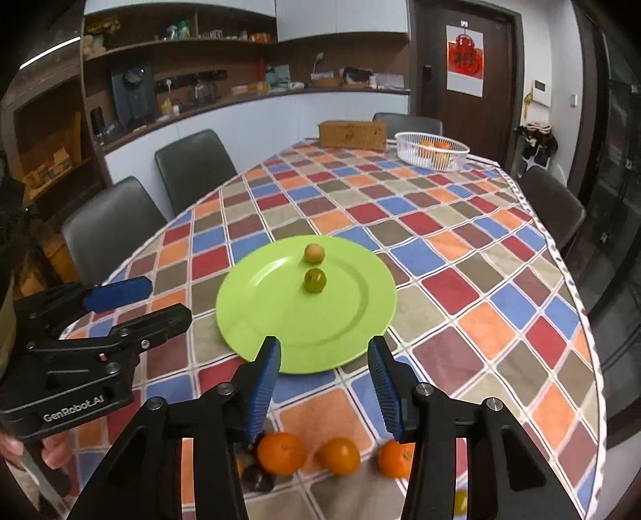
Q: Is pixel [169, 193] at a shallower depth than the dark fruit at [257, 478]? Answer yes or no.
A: No
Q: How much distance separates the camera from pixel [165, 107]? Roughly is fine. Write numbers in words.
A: Nine hundred seventy-two millimetres
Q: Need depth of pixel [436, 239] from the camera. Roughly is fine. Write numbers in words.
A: Three hundred eighty-nine millimetres
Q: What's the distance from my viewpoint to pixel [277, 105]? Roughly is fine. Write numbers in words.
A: One thousand four hundred forty-seven millimetres
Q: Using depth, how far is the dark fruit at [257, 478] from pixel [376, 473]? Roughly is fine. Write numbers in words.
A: One hundred millimetres
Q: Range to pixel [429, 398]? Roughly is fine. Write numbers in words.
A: Seventy-three millimetres
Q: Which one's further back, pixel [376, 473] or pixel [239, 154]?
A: Pixel [239, 154]
